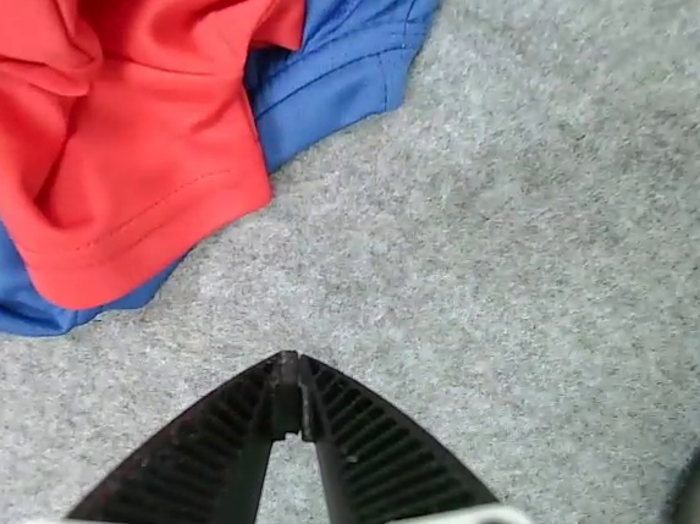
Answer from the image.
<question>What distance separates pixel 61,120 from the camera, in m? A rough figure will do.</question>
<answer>0.15 metres</answer>
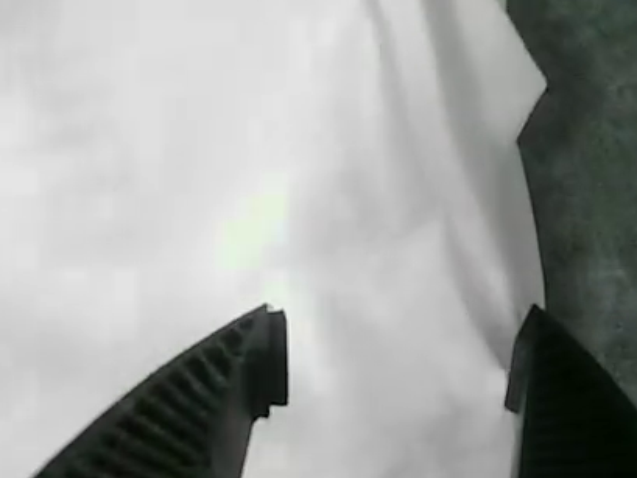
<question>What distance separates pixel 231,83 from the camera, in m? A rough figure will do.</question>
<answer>0.15 metres</answer>
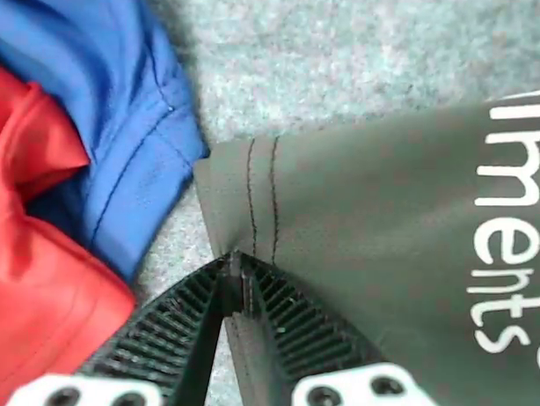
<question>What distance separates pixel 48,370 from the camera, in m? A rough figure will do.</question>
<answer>0.12 metres</answer>
